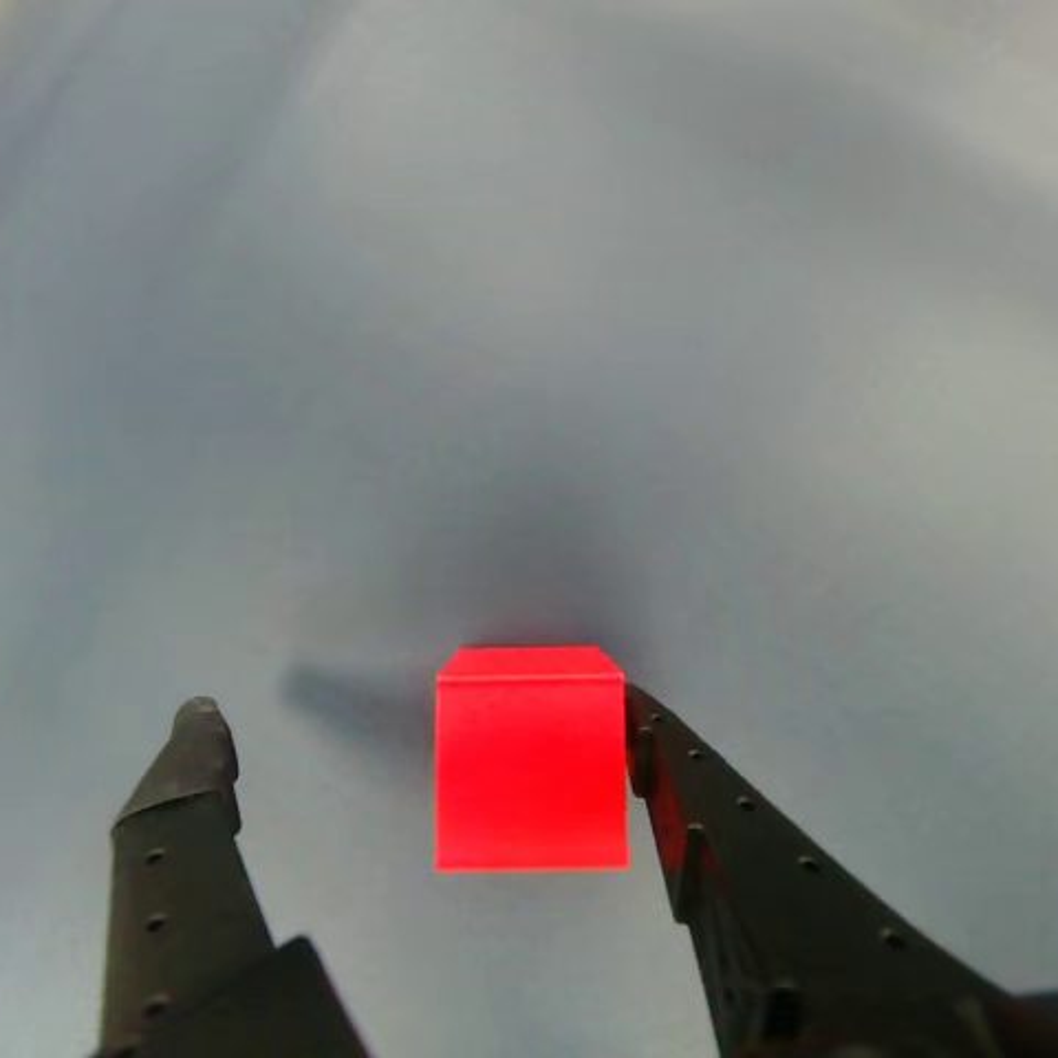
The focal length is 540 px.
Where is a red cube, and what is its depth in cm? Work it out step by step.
Position in the image: (532, 717)
Endpoints: (437, 761), (624, 757)
Apparent size = √((624 − 437)² + (761 − 757)²) = 187 px
Real size ≈ 3.6 cm
Depth = focal length × real size ÷ apparent size = 540 × 3.6 ÷ 187 = 10.4 cm
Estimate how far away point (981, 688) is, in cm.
14.3
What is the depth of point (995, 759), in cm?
14.2
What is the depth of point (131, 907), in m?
0.071
